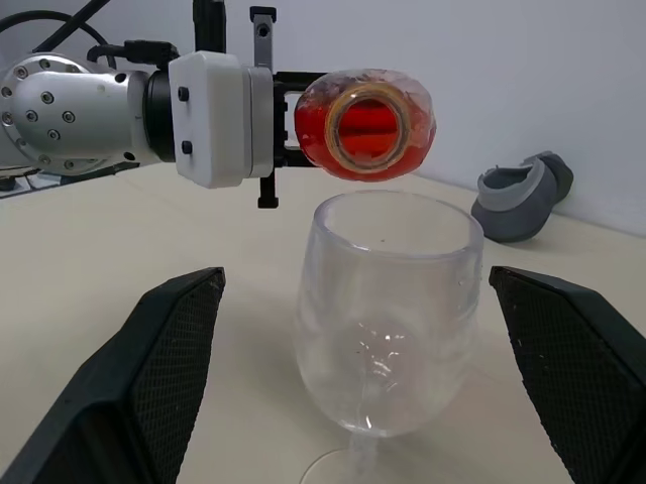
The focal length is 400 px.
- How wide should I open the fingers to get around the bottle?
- 5.8 cm.
